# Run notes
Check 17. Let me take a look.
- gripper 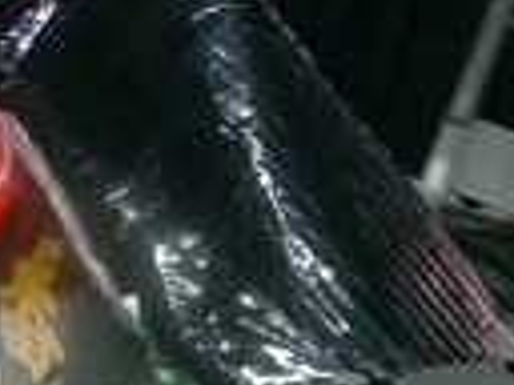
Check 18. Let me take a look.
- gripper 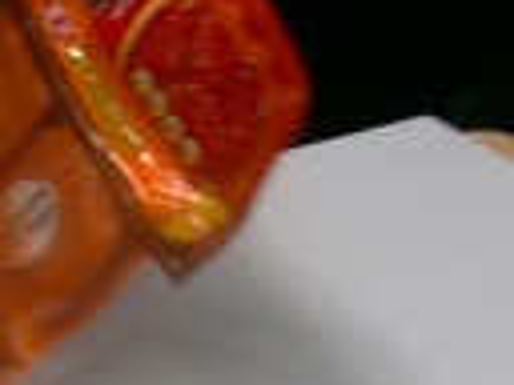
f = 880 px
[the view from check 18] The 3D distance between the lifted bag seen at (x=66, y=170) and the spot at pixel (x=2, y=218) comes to 3.8 cm.
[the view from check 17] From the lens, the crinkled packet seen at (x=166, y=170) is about 8.7 cm away.
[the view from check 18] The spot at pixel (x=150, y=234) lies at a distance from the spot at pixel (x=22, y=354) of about 7.7 cm.
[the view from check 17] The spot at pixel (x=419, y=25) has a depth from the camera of 214.0 cm.
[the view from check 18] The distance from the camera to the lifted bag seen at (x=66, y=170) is 32.3 cm.
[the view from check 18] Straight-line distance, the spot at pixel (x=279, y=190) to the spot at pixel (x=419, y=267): 11.0 cm.
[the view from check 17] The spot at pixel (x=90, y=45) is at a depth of 9.8 cm.
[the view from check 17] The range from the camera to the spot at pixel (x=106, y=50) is 9.7 cm.
